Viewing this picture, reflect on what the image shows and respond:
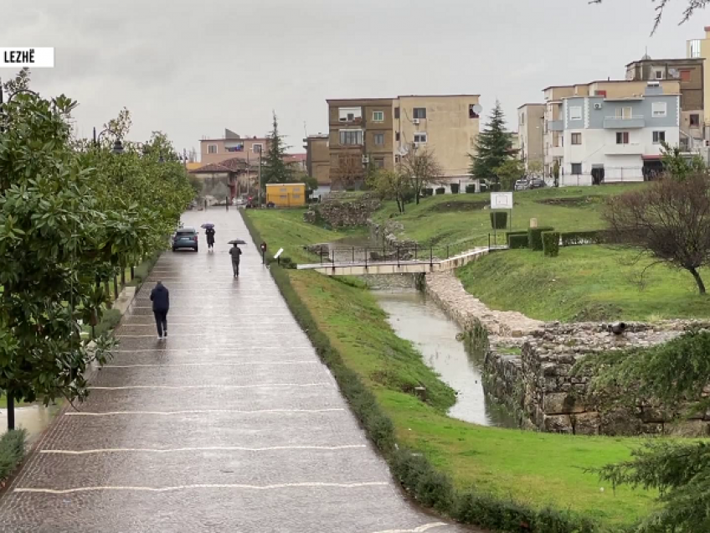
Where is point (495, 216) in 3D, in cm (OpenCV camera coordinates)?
(691, -245, 5628)

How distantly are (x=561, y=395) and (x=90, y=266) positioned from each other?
11404 millimetres

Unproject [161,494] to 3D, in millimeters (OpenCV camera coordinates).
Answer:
(-2311, 2710, 13617)

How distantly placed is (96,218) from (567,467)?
724 cm

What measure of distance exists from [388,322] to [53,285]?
1042 inches

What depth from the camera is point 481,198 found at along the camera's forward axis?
7700 centimetres

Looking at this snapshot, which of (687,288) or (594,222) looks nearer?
(687,288)

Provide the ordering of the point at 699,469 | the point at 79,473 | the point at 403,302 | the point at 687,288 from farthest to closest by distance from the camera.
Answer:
1. the point at 403,302
2. the point at 687,288
3. the point at 79,473
4. the point at 699,469

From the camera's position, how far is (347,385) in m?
19.9

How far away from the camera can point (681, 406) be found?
15750mm

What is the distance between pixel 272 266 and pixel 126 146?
7.33 metres

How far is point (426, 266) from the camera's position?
1811 inches

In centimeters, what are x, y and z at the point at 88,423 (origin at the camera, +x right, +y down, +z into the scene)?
(-410, 242, 1758)

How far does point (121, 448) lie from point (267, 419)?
9.22ft

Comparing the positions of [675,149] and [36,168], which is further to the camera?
[675,149]

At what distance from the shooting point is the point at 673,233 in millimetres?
32062

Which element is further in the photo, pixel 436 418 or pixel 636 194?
pixel 636 194

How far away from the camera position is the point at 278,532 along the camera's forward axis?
1215 centimetres

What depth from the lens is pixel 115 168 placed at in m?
36.6

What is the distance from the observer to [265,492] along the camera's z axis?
13.7m

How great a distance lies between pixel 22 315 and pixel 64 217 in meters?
1.26

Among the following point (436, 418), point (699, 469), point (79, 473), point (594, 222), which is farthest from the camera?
point (594, 222)

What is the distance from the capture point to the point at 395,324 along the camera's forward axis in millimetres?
37125
